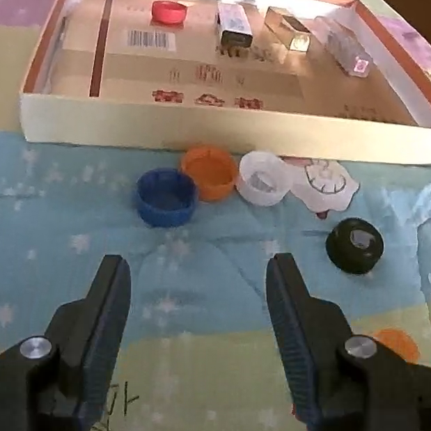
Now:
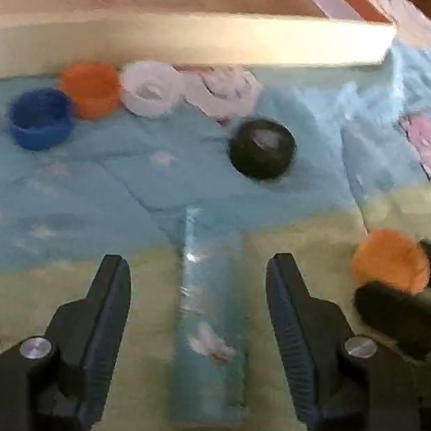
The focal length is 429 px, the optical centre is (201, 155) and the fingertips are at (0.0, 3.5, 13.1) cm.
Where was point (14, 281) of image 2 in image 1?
[141, 350]
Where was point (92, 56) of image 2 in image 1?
[208, 139]
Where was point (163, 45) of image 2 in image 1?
[271, 136]
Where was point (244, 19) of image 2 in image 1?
[345, 121]
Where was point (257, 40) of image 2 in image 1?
[353, 139]
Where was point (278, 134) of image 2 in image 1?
[370, 235]
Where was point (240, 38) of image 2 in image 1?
[338, 136]
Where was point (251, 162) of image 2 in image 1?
[344, 257]
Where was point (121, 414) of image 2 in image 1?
out of view
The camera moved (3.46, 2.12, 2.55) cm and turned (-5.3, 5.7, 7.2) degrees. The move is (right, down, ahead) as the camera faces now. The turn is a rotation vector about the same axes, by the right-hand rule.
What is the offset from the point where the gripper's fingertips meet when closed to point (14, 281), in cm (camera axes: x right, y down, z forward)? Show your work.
In image 1: (141, 350)
Lens distortion: too large to triangulate
Estimated depth: about 13.5 cm
Right of the camera: about -6.5 cm
Down from the camera: about 4.4 cm
From the fingertips = (right, down, depth) - fingertips = (-6.5, 4.4, 13.5) - (0.0, 3.5, 13.1) = (-6.5, 0.9, 0.4) cm
Is that point where the fingertips would close? no
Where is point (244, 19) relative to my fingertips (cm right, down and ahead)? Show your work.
In image 1: (345, 121)
Lens distortion: too large to triangulate
Estimated depth: about 22.0 cm
Right of the camera: about 2.3 cm
Down from the camera: about -7.2 cm
From the fingertips = (right, down, depth) - fingertips = (2.3, -7.2, 22.0) - (0.0, 3.5, 13.1) = (2.3, -10.7, 8.9) cm
Is that point where the fingertips would close? no
